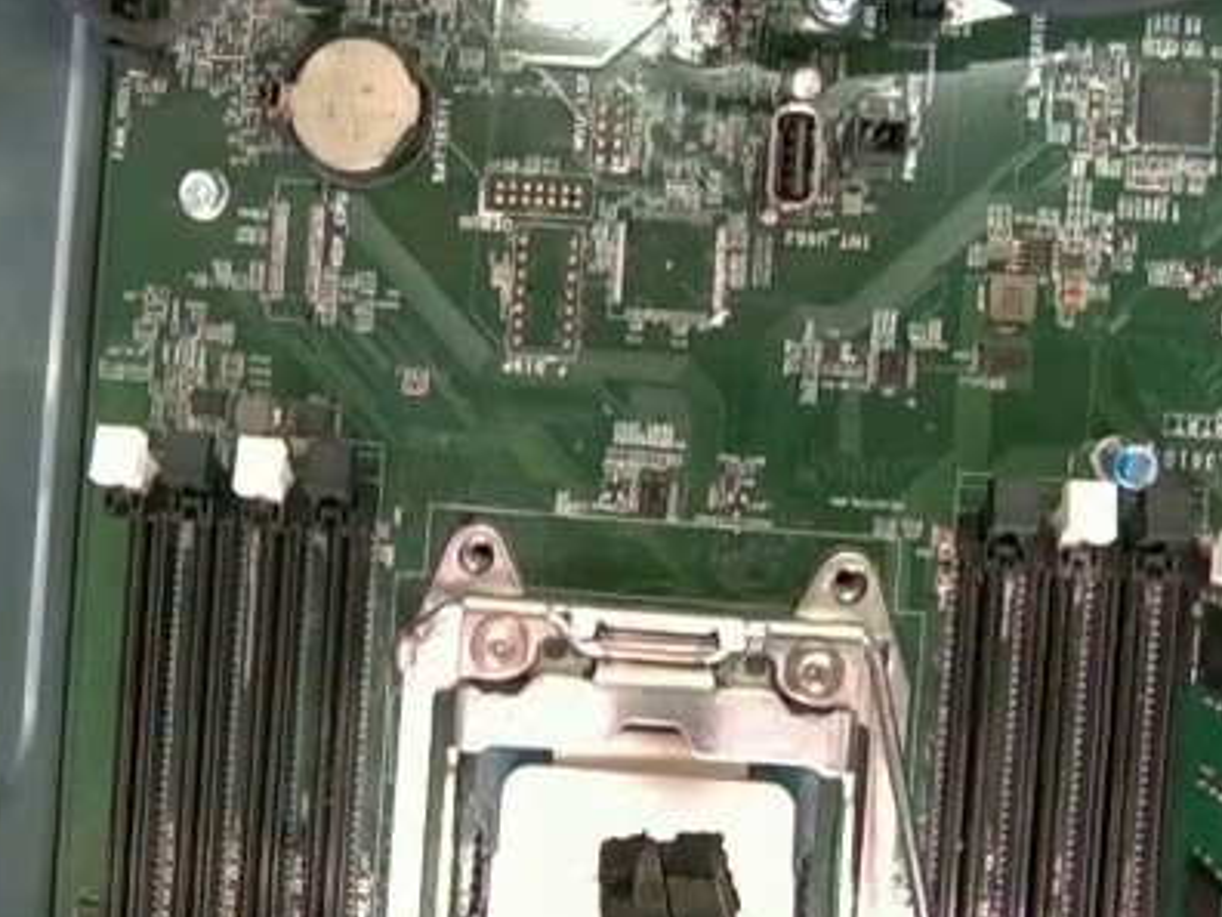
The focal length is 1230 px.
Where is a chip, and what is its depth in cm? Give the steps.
Pixel: (1171, 100)
Edge pixels: (1137, 111), (1214, 111)
Span in the image = 1214 - 1137 = 77 px
Physical span ≈ 1.1 cm
Distance from the camera = focal length · physical span / span in the image = 1230 · 1.1 / 77 = 17.6 cm
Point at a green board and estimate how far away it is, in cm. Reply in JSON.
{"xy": [575, 334], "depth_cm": 18.6}
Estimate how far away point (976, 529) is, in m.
0.180
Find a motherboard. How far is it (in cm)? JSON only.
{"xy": [760, 396], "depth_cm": 18.5}
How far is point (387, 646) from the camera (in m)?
0.186
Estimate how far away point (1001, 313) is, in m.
0.181
